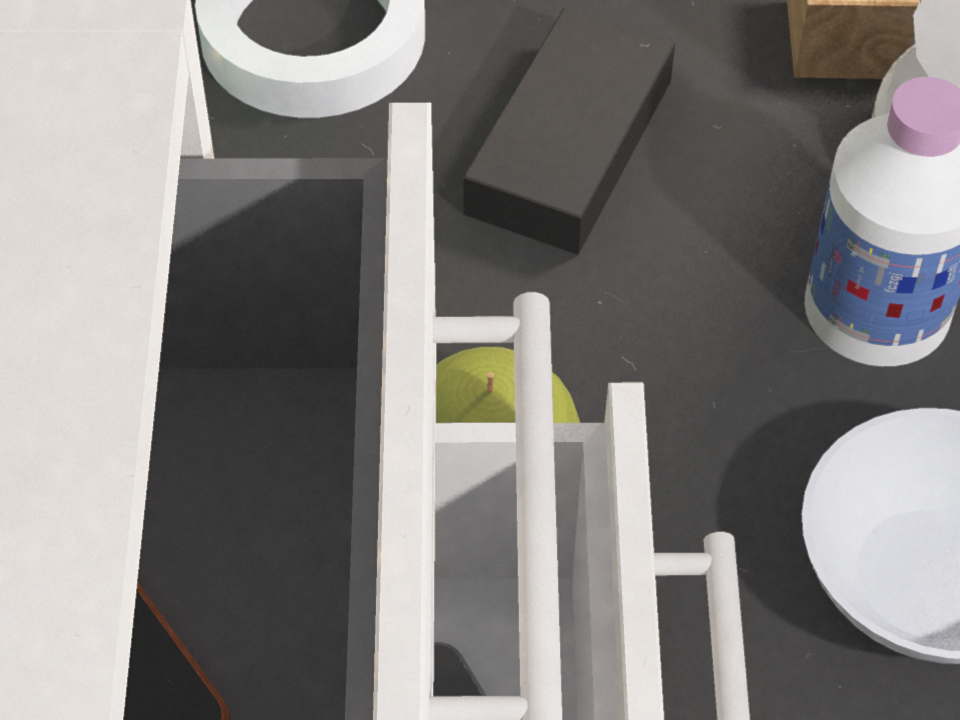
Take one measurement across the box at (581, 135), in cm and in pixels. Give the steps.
Actual size ≈ 6.0 cm
Endpoints: (511, 98), (628, 160)
Size in pixels = √((628 - 511)² + (160 - 98)²) = 132 px
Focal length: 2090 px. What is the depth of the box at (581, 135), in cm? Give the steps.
Distance from the camera = focal length · actual size / size in pixels = 2090 · 6.0 / 132 = 95.0 cm
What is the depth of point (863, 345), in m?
0.888
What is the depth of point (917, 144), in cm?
80.7
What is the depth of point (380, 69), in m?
0.969
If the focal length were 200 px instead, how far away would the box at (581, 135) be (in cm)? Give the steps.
Distance from the camera = focal length · actual size / size in pixels = 200 · 6.0 / 132 = 9.1 cm
